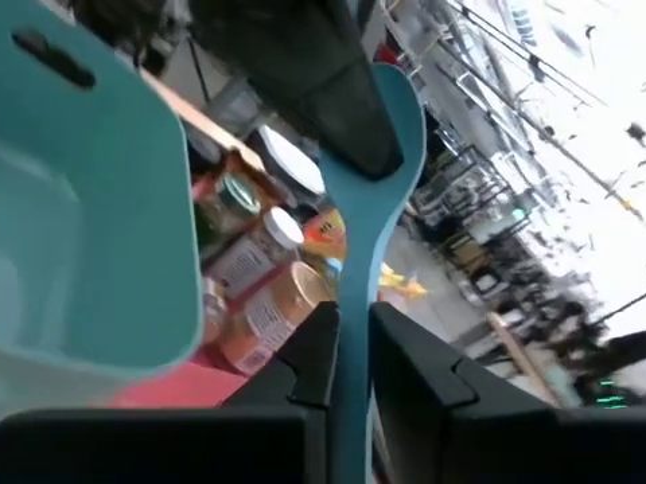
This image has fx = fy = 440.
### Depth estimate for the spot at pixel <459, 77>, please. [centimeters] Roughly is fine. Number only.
485

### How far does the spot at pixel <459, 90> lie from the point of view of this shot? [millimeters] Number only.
4879

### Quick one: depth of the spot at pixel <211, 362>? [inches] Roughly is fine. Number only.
15

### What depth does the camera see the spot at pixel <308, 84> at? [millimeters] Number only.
133

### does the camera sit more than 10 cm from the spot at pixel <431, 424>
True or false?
false

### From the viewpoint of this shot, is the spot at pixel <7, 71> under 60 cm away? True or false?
true

